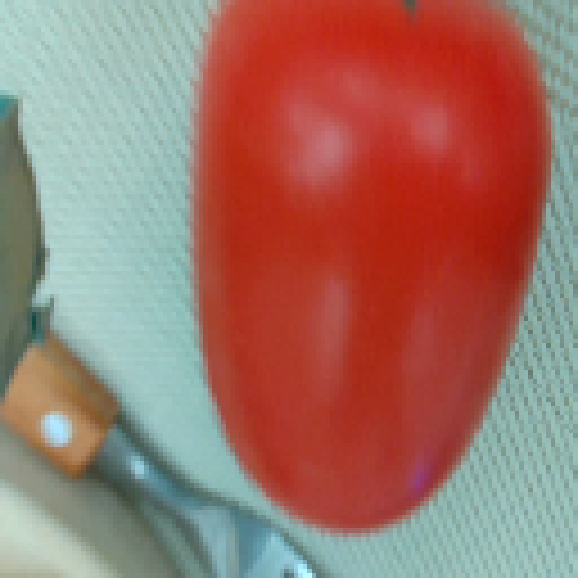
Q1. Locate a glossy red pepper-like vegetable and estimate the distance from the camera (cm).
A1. (372, 250), 5.6 cm

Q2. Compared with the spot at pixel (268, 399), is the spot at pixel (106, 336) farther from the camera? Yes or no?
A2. yes

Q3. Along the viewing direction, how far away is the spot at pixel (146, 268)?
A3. about 10.4 cm

